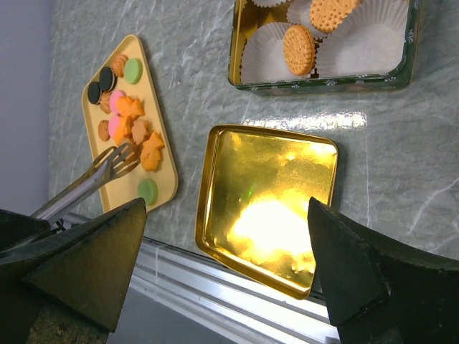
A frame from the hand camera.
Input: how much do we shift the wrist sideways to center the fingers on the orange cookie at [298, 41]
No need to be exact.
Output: From here, 7 cm right.
